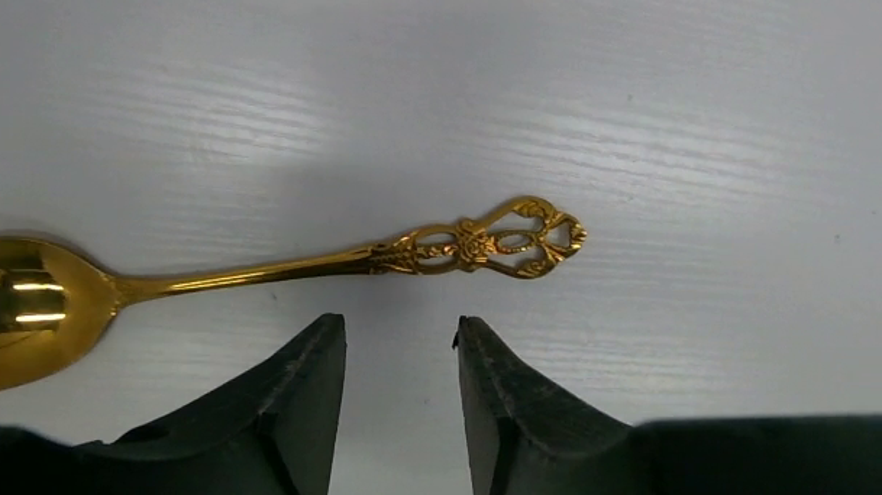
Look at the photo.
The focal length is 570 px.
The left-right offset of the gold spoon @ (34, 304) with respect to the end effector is 3.8 inches to the left.
